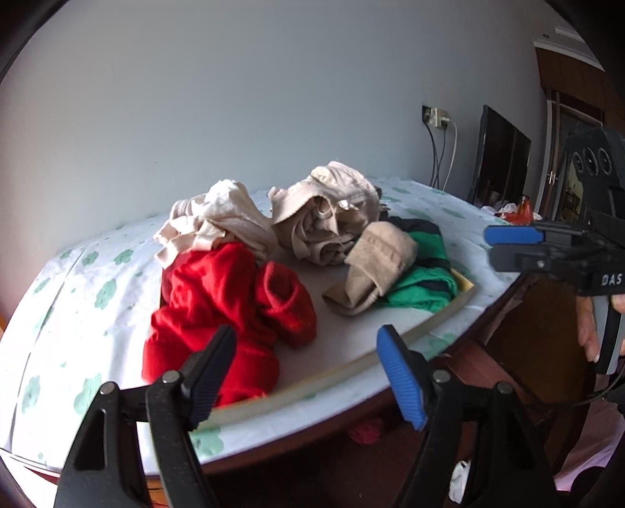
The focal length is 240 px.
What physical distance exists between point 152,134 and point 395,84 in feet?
2.492

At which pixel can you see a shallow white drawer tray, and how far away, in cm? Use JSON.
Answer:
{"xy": [340, 332], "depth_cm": 21.2}

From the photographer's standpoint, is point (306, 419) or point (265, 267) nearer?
point (306, 419)

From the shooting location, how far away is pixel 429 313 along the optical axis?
0.721 feet

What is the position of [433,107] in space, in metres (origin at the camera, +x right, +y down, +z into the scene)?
(0.517, -0.646, 0.703)

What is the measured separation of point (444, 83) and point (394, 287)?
1.050 metres

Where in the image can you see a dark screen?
(500,156)

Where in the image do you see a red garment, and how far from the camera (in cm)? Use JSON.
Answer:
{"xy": [223, 301], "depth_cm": 15.8}

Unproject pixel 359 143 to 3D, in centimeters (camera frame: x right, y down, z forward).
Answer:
(17.1, -39.0, 67.0)

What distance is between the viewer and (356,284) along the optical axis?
8.36 inches

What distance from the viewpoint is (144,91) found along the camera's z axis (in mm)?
347

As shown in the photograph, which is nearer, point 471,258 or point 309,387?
point 309,387

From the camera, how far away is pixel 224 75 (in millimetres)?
416

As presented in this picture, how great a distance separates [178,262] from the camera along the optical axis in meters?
0.182

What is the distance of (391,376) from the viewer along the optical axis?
3.58 inches

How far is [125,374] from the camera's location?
0.159m

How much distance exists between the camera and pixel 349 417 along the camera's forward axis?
0.149 meters

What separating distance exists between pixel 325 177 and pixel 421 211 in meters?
0.324

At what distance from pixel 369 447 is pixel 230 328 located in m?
0.267

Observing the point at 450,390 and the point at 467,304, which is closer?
the point at 450,390
